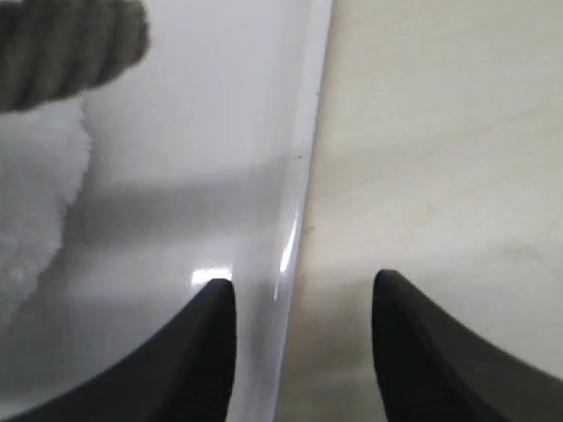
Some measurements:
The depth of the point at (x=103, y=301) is 16.1 centimetres.
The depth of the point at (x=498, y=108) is 15.5 centimetres.
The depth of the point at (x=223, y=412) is 10.6 centimetres.
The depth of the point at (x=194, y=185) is 16.5 centimetres.
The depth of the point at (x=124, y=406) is 6.4 centimetres.
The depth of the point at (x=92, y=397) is 6.7 centimetres.
